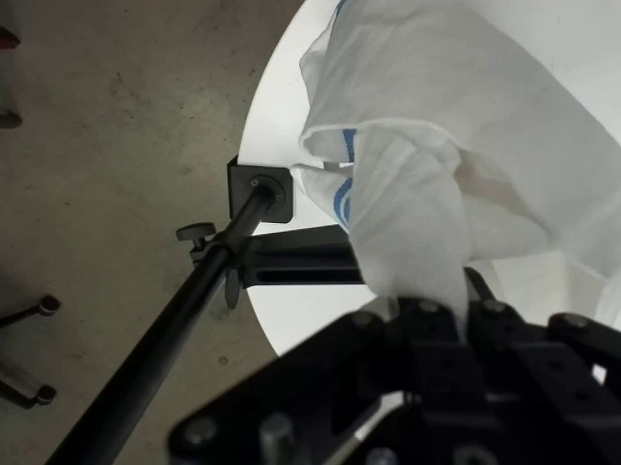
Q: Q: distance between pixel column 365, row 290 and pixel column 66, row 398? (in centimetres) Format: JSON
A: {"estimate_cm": 172.2}
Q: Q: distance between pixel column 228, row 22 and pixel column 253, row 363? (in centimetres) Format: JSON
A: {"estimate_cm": 112.1}
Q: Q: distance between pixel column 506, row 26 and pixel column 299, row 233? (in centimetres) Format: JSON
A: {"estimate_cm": 34.0}
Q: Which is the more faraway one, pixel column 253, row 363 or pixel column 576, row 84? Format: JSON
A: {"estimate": "pixel column 253, row 363"}
